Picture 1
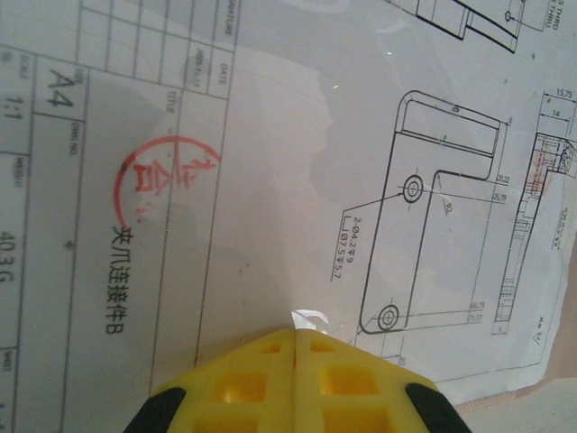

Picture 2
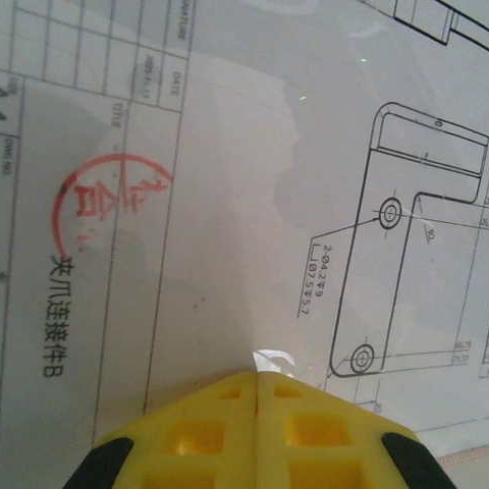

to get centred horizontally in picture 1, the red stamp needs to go right.
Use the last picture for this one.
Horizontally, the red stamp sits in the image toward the left.
